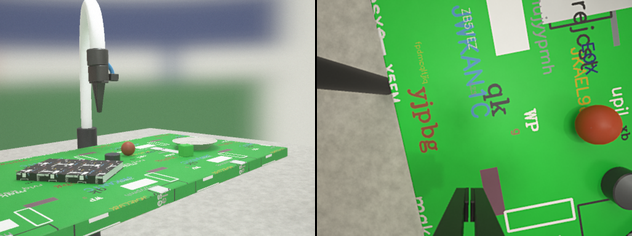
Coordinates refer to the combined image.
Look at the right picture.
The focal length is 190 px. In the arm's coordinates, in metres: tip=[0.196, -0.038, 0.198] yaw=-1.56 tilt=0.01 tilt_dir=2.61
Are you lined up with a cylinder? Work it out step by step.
Cylinder: pixel (618, 186)
Spot straight below the gripper: (471, 145)
Error right in the image ≈ 0.163 m
Error up in the image ≈ -0.039 m
Image right, in the arm's axes = (cos(yaw), sin(yaw)) = (cos(-1.56), sin(-1.56)) = (0.011, -1.000)
Image up, in the arm's axes = (-sin(yaw), cos(yaw)) = (1.000, 0.011)
Move = error right · image right + error up · image up = 0.163 · (0.011, -1.000) + (-0.039) · (1.000, 0.011) = (-0.037, -0.163) m
Target = tip + move = (0.196, -0.038) + (-0.037, -0.163) = (0.159, -0.201) m
Distance to move = √((-0.037)² + (-0.163)²) = 0.167 m
Lined up (within 0.02 m)? 0.167 ≥ 0.02, so no
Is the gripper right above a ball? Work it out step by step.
Ball: pixel (598, 125)
Spot straight below the gripper: (471, 145)
Error right in the image ≈ 0.124 m
Error up in the image ≈ 0.031 m
Image right, in the arm's axes = (cos(yaw), sin(yaw)) = (cos(-1.56), sin(-1.56)) = (0.011, -1.000)
Image up, in the arm's axes = (-sin(yaw), cos(yaw)) = (1.000, 0.011)
Move = error right · image right + error up · image up = 0.124 · (0.011, -1.000) + 0.031 · (1.000, 0.011) = (0.032, -0.124) m
Target = tip + move = (0.196, -0.038) + (0.032, -0.124) = (0.228, -0.162) m
Distance to move = √(0.032² + (-0.124)²) = 0.128 m
Lined up (within 0.02 m)? 0.128 ≥ 0.02, so no
